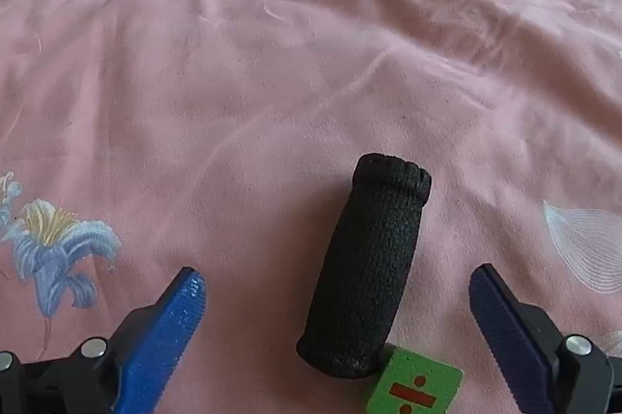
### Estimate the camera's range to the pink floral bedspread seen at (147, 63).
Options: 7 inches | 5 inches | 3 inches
7 inches

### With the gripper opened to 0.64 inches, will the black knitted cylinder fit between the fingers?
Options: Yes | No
No

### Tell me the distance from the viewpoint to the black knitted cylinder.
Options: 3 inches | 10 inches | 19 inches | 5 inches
5 inches

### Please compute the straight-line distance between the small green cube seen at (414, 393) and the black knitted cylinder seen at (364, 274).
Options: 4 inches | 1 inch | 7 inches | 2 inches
2 inches

